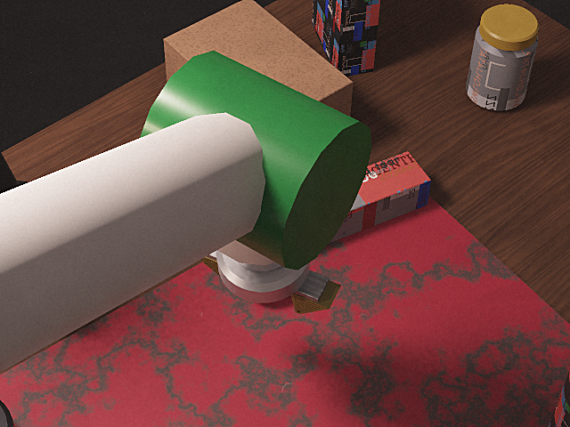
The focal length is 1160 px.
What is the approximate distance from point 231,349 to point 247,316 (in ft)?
0.119

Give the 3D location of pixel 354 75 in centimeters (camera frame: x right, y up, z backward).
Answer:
(7.2, 14.4, -119.8)

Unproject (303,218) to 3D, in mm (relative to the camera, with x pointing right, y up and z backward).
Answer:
(11, -3, -697)

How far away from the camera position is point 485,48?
111.4 centimetres

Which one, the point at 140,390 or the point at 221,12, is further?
the point at 221,12

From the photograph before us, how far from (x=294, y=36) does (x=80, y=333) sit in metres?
0.351

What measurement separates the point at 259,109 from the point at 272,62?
398mm

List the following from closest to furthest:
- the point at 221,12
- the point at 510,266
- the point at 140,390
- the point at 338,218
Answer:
the point at 338,218, the point at 140,390, the point at 510,266, the point at 221,12

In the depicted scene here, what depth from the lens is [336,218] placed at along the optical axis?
74.8 cm

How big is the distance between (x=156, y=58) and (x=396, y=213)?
1.443m

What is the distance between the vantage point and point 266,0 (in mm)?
2551

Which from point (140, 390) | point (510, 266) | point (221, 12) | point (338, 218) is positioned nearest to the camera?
point (338, 218)

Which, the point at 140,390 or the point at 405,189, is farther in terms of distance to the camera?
the point at 405,189

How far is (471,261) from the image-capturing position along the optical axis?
40.89 inches

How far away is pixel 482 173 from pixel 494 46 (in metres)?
0.121

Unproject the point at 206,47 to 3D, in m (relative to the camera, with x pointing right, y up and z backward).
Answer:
(-0.075, 0.158, -1.096)

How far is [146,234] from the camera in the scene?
59.4 cm

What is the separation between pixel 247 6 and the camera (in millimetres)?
1137

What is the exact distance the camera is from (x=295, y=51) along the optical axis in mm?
1095

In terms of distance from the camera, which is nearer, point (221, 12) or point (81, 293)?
point (81, 293)

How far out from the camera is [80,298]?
558 mm

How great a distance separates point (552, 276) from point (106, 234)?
0.566 meters

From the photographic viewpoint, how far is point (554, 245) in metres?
1.055
